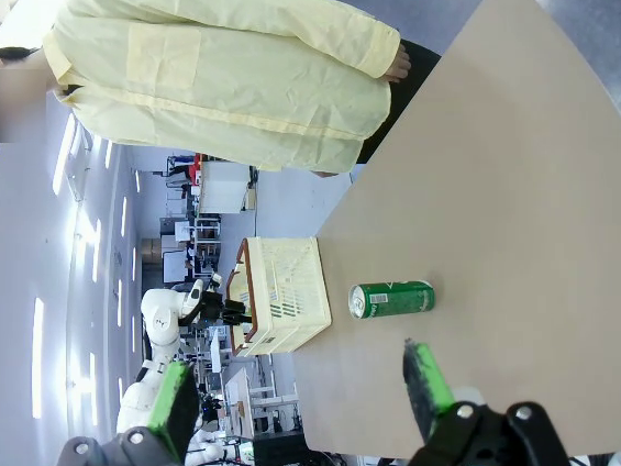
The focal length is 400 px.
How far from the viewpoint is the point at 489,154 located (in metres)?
0.495

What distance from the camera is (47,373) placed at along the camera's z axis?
3.049 meters

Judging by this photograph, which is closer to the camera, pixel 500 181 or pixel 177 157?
pixel 500 181

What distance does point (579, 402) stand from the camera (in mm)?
342

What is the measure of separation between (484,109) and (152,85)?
56.7 centimetres

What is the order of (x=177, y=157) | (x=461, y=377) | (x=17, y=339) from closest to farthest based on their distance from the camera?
(x=461, y=377), (x=17, y=339), (x=177, y=157)

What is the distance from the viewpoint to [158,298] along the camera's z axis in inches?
43.07

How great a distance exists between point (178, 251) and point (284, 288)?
4.520m

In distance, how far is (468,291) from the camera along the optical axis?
535 millimetres

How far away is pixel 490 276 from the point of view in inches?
19.55

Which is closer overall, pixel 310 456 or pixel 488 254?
pixel 488 254

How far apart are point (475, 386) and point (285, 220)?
12.008 ft

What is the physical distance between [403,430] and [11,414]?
3.273 metres

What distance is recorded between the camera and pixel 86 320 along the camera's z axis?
408.7 cm

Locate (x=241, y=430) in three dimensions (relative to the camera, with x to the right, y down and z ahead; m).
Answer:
(-0.624, 1.777, 3.236)

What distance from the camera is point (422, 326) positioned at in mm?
637

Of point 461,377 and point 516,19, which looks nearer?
point 516,19

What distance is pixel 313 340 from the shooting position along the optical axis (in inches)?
43.48

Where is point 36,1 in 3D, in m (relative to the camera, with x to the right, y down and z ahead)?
(-2.574, -2.235, 2.634)

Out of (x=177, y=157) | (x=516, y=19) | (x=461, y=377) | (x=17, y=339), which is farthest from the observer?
(x=177, y=157)

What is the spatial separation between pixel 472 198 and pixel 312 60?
0.385 meters

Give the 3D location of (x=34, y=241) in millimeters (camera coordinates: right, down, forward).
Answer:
(-2644, 53, 3158)

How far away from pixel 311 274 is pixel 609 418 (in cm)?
80.5
